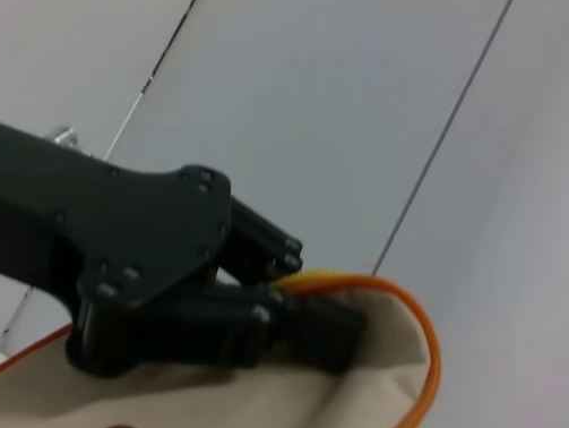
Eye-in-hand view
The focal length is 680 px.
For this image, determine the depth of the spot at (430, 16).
It's 0.630 m away.

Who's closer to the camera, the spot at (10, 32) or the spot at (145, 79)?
The spot at (10, 32), it seems.

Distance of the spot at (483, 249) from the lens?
Depth: 0.530 m.

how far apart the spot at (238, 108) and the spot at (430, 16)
~0.222 m

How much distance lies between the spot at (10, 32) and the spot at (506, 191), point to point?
Looks like 0.532 m.

